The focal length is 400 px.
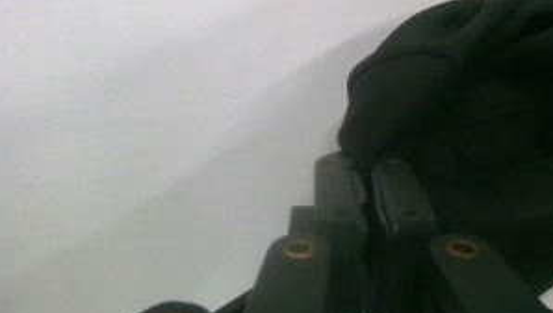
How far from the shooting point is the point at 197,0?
0.663 ft

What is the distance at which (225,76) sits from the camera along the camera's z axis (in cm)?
18.2

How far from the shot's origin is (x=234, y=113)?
17.4cm

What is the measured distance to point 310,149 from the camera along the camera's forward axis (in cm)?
16.9

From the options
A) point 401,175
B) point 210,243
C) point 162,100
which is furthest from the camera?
point 162,100

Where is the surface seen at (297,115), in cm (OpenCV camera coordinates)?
(1.0, -1.8, 17.7)

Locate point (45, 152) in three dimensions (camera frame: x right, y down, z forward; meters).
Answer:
(-0.084, -0.001, 0.156)

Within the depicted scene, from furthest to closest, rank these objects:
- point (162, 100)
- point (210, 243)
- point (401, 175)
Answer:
1. point (162, 100)
2. point (210, 243)
3. point (401, 175)

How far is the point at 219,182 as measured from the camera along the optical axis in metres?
0.158

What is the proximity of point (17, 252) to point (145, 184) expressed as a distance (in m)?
0.044

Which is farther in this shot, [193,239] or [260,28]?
[260,28]

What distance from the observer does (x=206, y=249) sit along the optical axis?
5.72 inches

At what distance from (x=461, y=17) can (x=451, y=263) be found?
13.0 centimetres

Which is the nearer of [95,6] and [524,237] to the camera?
[524,237]

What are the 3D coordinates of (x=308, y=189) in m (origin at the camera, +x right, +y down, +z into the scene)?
(0.013, 0.013, 0.160)

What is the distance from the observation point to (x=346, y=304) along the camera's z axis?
0.080 m

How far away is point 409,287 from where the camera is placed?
78 millimetres

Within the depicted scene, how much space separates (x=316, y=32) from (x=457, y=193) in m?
0.105

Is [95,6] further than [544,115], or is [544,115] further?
[95,6]

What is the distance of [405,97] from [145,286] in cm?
10.8

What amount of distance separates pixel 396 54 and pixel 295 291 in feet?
0.353

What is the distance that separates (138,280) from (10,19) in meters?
0.128

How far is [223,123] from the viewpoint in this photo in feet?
0.561
